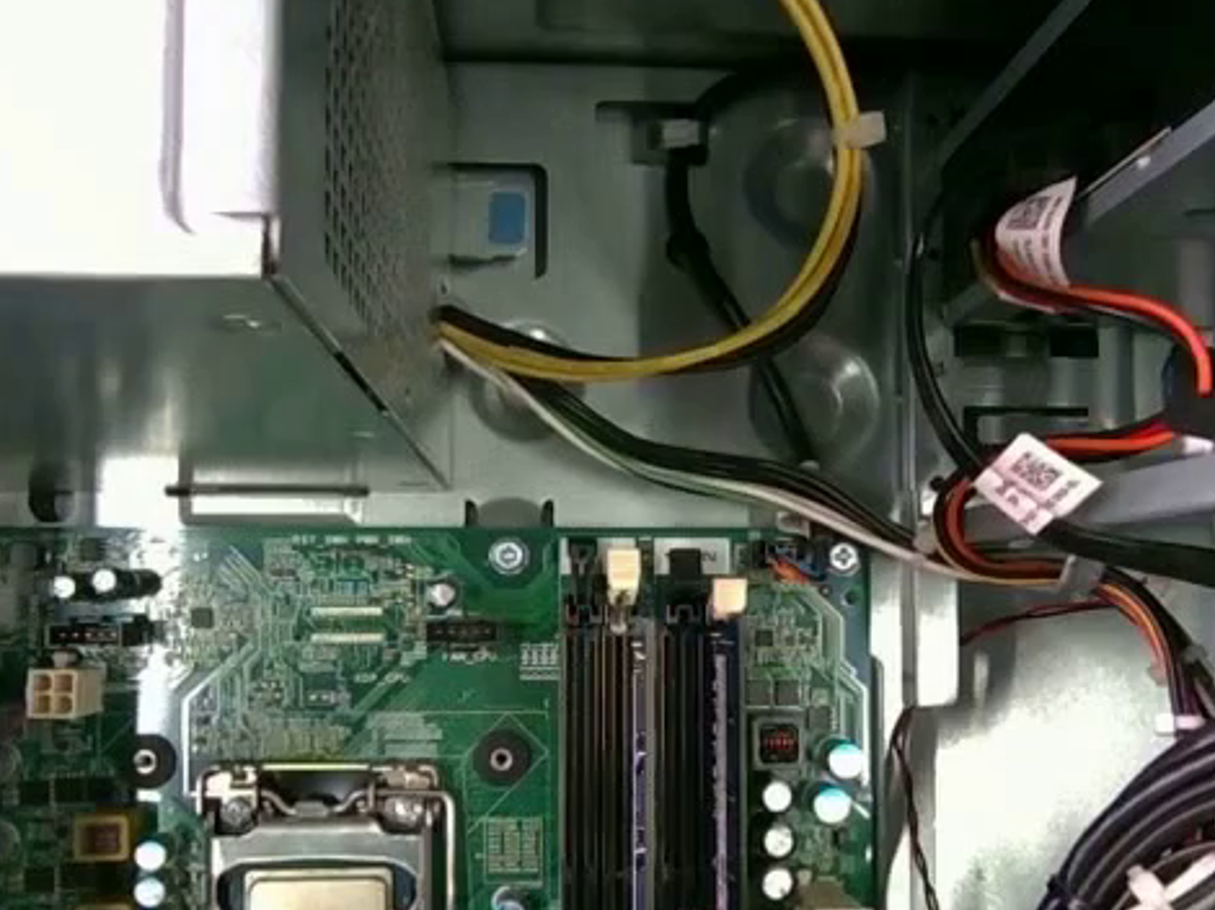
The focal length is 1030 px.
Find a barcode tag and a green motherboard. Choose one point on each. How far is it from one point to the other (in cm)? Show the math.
Barcode tag: at (1032, 484), depth ≈ 15.2 cm
Green motherboard: at (164, 828), depth ≈ 21.5 cm
Gap in the image plane ≈ 17.0 cm
Depth gap = 21.5 − 15.2 = 6.3 cm
Straight-line distance = √(gap in the image plane² + depth gap²) = √(17.0² + 6.3²) = 18.1 cm
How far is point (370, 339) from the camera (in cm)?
12.5
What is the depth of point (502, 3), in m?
0.213
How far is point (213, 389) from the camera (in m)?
0.120
